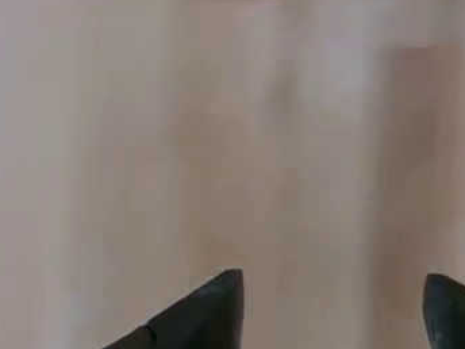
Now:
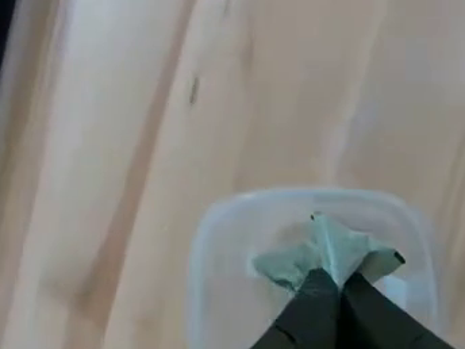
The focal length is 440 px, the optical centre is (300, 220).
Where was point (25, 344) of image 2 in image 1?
out of view
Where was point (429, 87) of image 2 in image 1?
[128, 274]
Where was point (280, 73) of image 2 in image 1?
out of view
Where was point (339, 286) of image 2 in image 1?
on the gripper
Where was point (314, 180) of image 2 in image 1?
out of view
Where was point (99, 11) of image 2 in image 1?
out of view
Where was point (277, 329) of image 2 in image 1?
on the gripper
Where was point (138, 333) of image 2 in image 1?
out of view
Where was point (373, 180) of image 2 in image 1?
out of view
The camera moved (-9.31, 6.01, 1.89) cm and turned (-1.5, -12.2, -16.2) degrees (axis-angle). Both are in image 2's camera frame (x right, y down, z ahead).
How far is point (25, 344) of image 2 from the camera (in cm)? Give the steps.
In image 1: out of view, so can't triangulate
Estimated depth ~ 23.5 cm
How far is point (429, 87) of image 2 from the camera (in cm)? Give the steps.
In image 1: (128, 274)
Lens distortion: small
Corrected for the turn = (128, 274) rotated by (1.5, 12.2, 16.2) degrees = (222, 225)
Parallax in x = 222 - 429 = -207 px
Pixels from centre = 222 - 300 = -78 px
Depth = (focal length * move right - pixels from centre * move ahead) / parallax = (440 * (-9.31) - (-78) * 1.89) / (-207) = (-4096.4 - (-147.42)) / (-207) = -3948.98 / (-207) = 19.1 cm
